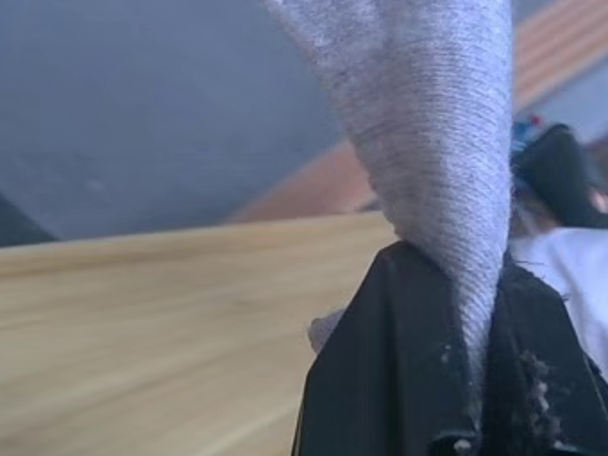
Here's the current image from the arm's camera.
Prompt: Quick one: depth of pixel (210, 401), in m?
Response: 0.315

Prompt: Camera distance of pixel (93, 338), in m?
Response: 0.296

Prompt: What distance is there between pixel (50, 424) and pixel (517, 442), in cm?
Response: 23.1

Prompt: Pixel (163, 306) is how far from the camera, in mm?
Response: 335

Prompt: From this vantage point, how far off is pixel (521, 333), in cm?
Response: 6.7

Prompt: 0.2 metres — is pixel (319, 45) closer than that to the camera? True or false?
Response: True.

